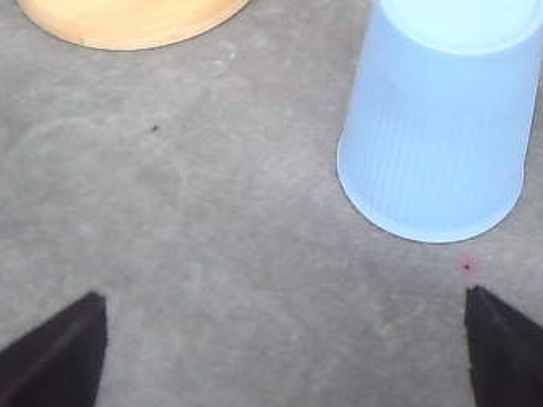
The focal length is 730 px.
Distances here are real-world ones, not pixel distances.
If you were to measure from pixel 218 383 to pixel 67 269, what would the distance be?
0.273 ft

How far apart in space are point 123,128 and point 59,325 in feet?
0.822

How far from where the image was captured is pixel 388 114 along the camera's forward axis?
0.268 m

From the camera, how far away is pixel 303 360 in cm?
29.3

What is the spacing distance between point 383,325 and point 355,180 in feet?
0.201

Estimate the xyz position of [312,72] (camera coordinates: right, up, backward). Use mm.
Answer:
(20, 66, -365)

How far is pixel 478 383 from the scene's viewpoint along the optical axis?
0.119 m

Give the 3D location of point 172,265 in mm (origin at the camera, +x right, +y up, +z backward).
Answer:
(-42, -26, -317)

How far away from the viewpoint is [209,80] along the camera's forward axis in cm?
36.6

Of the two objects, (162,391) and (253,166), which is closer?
(162,391)

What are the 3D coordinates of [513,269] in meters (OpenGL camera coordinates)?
(0.100, -0.027, -0.306)

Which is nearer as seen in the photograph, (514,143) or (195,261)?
(514,143)

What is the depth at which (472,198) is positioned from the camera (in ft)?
0.961

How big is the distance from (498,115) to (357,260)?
0.089 metres

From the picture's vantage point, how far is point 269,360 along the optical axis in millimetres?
294

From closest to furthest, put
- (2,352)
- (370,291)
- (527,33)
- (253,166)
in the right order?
(2,352), (527,33), (370,291), (253,166)

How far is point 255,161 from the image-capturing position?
34.1cm

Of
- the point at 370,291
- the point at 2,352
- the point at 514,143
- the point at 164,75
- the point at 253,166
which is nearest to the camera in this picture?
the point at 2,352

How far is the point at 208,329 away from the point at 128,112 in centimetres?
12.0

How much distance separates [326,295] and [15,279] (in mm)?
133

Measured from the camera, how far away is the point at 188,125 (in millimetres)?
353

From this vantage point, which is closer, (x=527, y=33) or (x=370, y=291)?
(x=527, y=33)

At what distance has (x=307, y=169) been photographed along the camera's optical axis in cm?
33.6
